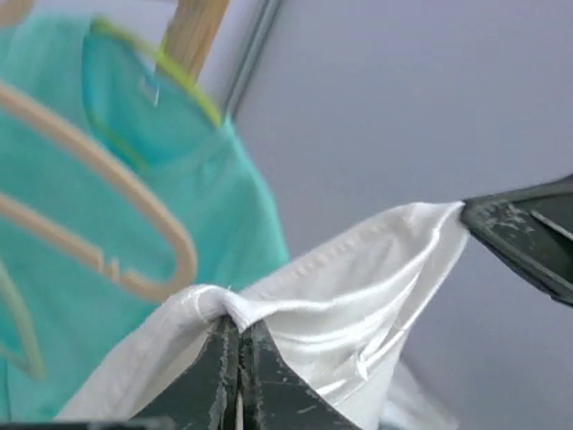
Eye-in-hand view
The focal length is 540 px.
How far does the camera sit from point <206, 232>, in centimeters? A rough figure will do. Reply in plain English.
The depth of point <206, 232> is 52 centimeters.

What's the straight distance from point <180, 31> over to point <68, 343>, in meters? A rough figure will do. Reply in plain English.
Point <68, 343> lies at a distance from point <180, 31> of about 0.38 meters.

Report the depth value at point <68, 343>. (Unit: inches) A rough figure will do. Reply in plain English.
The depth of point <68, 343> is 24 inches.

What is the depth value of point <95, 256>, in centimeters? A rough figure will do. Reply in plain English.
In camera coordinates, point <95, 256> has a depth of 59 centimeters.

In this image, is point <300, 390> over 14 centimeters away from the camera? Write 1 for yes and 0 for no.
0

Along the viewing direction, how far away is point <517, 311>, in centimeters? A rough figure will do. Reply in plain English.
Point <517, 311> lies at roughly 80 centimeters from the camera.

